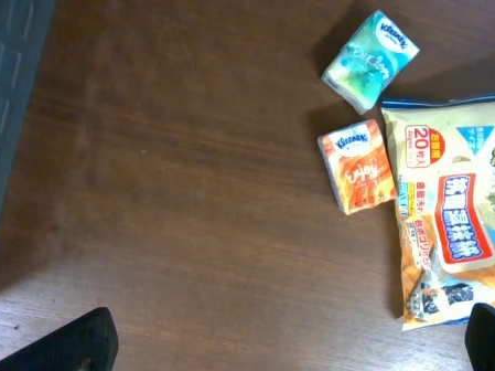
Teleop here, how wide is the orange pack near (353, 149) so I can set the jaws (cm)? 5.3 centimeters.
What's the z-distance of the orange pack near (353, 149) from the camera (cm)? 31.1 centimeters.
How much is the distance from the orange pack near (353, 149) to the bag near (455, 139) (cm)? 9.4 centimeters.
